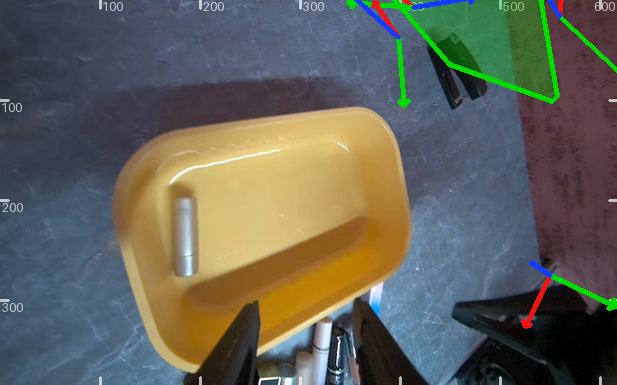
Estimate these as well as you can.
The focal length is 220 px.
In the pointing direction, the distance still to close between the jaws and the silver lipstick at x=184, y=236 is 0.088 metres.
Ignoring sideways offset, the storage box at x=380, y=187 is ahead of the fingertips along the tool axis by 0.172 metres.
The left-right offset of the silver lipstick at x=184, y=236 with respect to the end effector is 0.104 metres left.
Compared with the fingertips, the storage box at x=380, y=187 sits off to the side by 0.088 metres right.
